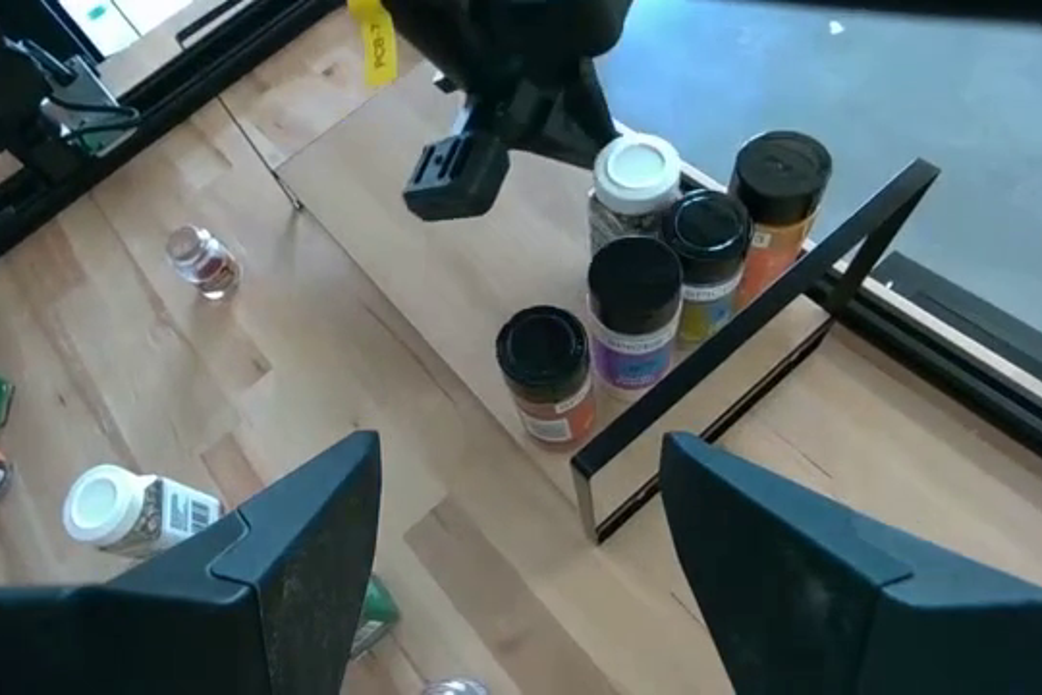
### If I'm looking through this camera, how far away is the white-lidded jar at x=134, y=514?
36.7 cm.

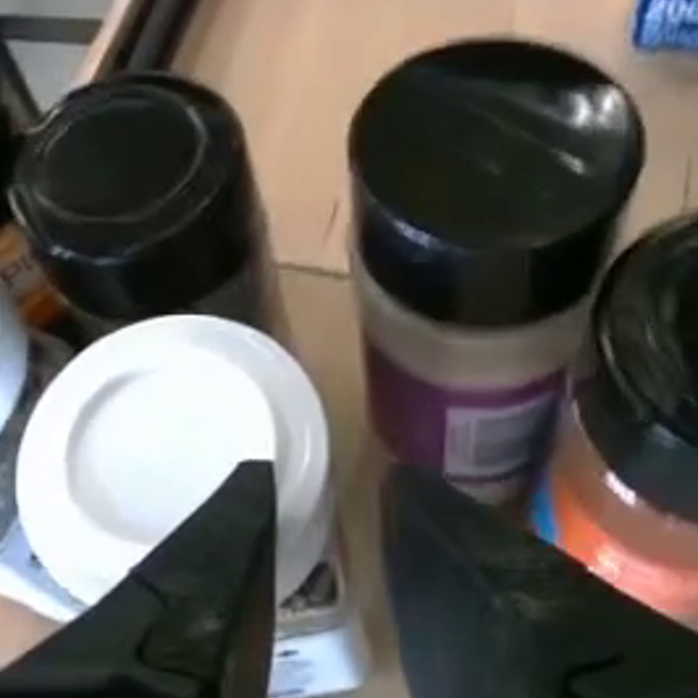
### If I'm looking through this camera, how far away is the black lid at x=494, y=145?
12.8 cm.

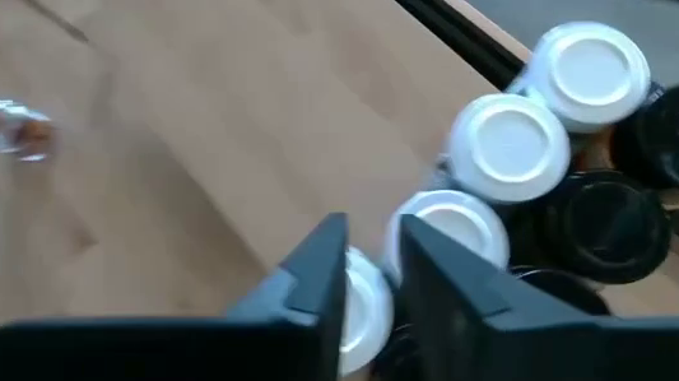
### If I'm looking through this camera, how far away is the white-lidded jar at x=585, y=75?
16.6 cm.

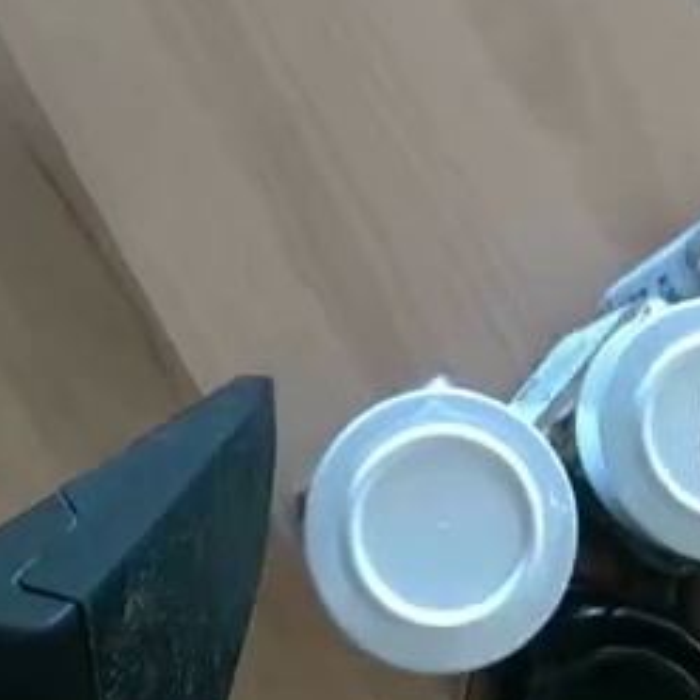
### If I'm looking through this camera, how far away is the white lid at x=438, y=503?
14.7 cm.

